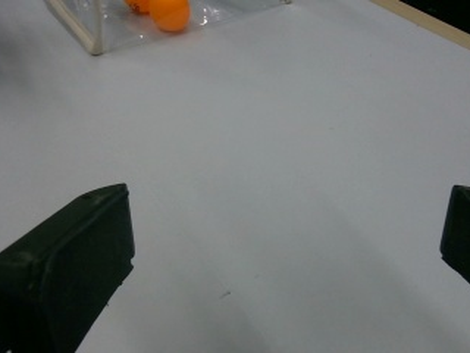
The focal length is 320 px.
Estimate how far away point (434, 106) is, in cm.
28.6
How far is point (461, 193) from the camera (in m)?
0.080
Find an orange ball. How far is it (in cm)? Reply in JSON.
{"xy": [174, 22], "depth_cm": 32.0}
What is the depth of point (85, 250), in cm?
6.5
